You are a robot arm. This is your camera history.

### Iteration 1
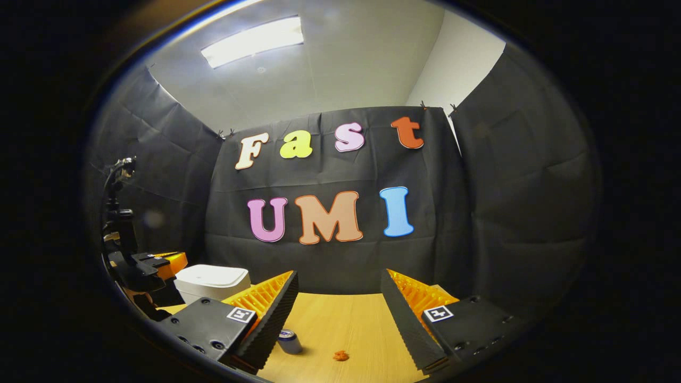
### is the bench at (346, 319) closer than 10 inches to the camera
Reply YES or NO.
NO


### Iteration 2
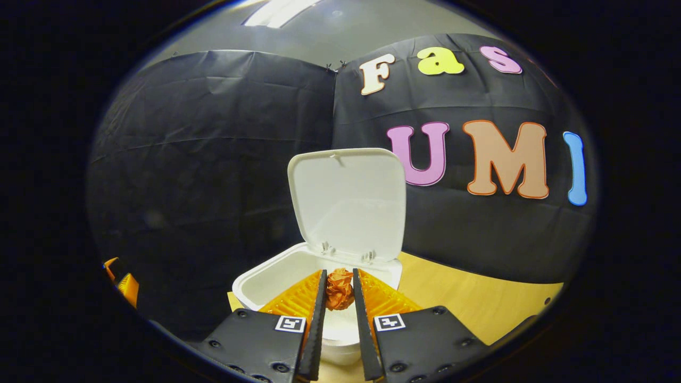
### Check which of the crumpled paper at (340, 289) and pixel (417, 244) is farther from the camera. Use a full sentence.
Between the crumpled paper at (340, 289) and pixel (417, 244), the greater distance from the camera belongs to pixel (417, 244).

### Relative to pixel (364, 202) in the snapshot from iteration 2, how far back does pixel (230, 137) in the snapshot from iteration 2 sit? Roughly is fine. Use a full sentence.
Relative to the camera, pixel (230, 137) in the snapshot from iteration 2 is deeper than pixel (364, 202) in the snapshot from iteration 2 by 19 inches.


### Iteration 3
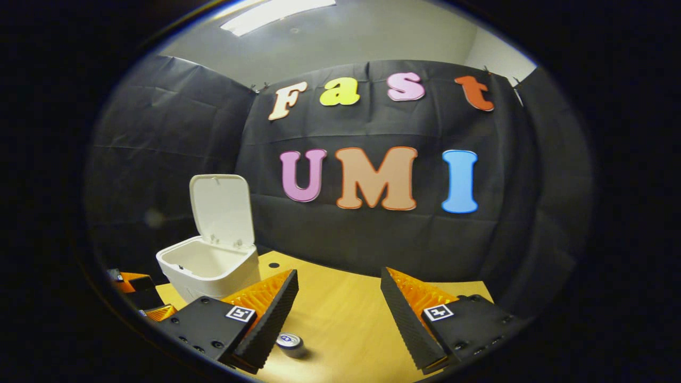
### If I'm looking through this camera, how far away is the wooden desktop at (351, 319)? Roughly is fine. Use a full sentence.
The wooden desktop at (351, 319) has a depth from the camera of 17 inches.

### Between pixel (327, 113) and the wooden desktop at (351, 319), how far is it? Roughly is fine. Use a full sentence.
Between the wooden desktop at (351, 319) and pixel (327, 113), the distance is 41 inches.

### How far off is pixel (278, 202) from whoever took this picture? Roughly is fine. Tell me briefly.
Along the camera's viewing axis, pixel (278, 202) is 37 inches out.

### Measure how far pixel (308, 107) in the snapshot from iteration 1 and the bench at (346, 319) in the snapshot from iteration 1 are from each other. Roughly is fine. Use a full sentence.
The straight-line distance between pixel (308, 107) in the snapshot from iteration 1 and the bench at (346, 319) in the snapshot from iteration 1 is 108 inches.

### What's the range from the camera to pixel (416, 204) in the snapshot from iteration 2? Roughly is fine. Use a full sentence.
From the lens, pixel (416, 204) in the snapshot from iteration 2 is about 28 inches away.


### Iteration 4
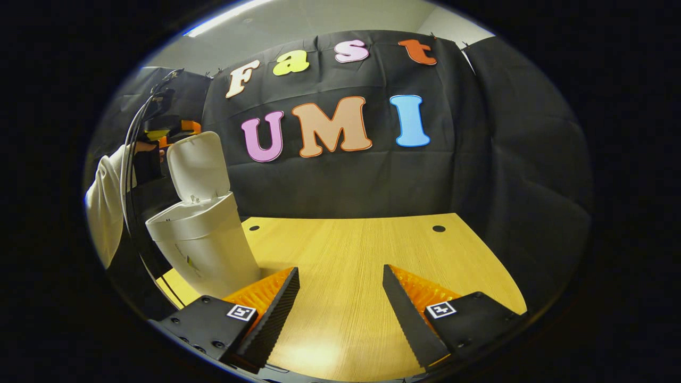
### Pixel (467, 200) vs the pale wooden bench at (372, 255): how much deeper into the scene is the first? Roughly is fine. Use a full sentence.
Seen from the camera, pixel (467, 200) lies further off than the pale wooden bench at (372, 255) by about 6 inches.

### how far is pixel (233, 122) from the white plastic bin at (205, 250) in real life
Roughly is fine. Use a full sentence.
As the crow flies, the white plastic bin at (205, 250) to pixel (233, 122) is 39 inches.

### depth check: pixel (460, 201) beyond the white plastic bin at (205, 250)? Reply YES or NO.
YES

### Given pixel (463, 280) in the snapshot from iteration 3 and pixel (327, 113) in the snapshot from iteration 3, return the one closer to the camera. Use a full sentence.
Between pixel (463, 280) in the snapshot from iteration 3 and pixel (327, 113) in the snapshot from iteration 3, the one that comes first in depth is pixel (463, 280) in the snapshot from iteration 3.

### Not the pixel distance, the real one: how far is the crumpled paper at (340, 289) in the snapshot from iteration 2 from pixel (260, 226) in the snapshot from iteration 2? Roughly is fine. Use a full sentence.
The segment joining the crumpled paper at (340, 289) in the snapshot from iteration 2 and pixel (260, 226) in the snapshot from iteration 2 has a length of 35 inches.

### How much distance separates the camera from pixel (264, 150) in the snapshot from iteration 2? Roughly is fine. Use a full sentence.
Pixel (264, 150) in the snapshot from iteration 2 lies at roughly 34 inches from the camera.

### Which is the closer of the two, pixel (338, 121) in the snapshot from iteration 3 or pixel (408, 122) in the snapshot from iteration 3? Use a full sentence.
Comparing pixel (338, 121) in the snapshot from iteration 3 with pixel (408, 122) in the snapshot from iteration 3, the nearer to the camera is pixel (408, 122) in the snapshot from iteration 3.

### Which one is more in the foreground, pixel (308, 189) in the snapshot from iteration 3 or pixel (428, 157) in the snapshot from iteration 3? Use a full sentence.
Pixel (308, 189) in the snapshot from iteration 3 and pixel (428, 157) in the snapshot from iteration 3 differ in depth, and the closer of them is pixel (428, 157) in the snapshot from iteration 3.

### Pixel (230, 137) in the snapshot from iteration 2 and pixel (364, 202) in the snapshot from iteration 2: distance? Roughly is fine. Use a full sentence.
A straight line from pixel (230, 137) in the snapshot from iteration 2 to pixel (364, 202) in the snapshot from iteration 2 would be 34 inches long.

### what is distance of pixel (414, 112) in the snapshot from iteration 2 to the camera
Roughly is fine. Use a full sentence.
In camera coordinates, pixel (414, 112) in the snapshot from iteration 2 has a depth of 24 inches.

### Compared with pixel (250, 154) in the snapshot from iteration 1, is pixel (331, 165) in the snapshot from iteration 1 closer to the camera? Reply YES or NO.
YES

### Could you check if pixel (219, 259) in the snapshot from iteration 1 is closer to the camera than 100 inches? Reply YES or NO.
YES

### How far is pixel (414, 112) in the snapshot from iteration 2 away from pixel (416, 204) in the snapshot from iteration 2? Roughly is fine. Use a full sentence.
The Euclidean distance from pixel (414, 112) in the snapshot from iteration 2 to pixel (416, 204) in the snapshot from iteration 2 measures 18 inches.

